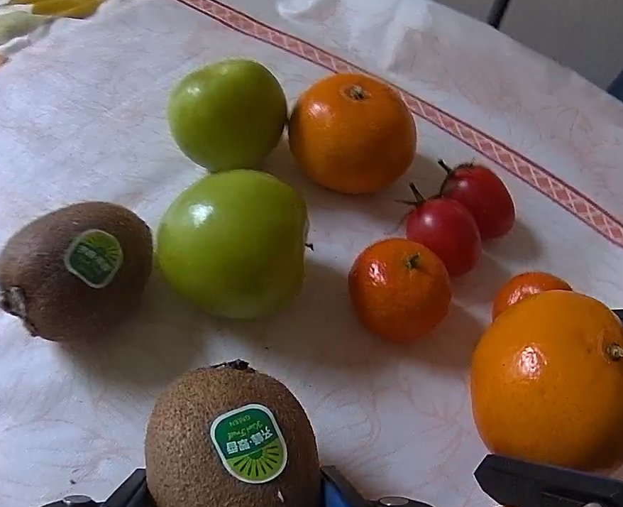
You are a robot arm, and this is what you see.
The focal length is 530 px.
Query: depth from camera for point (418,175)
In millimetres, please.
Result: 268
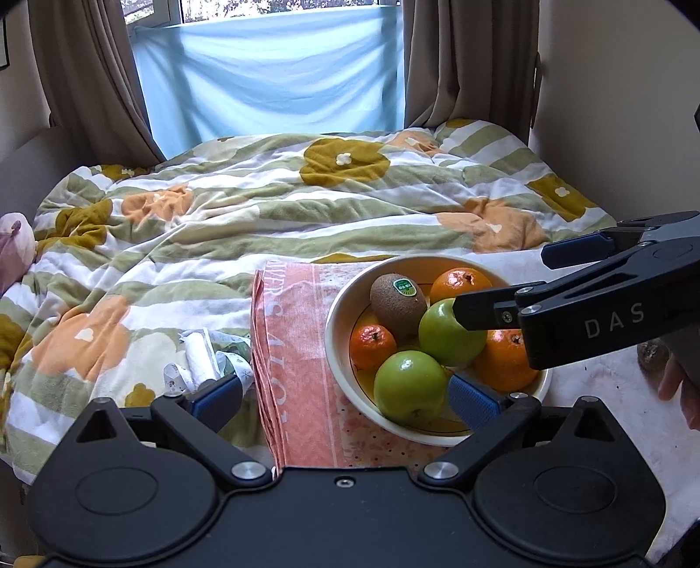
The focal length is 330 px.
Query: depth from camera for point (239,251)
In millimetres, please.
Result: 719
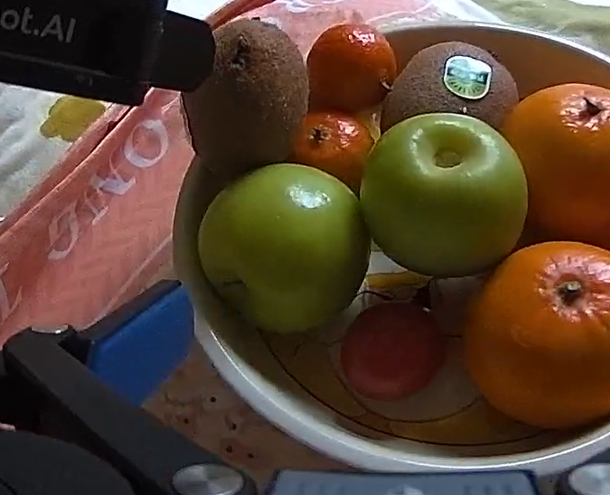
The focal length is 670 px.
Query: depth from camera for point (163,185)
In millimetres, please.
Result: 293
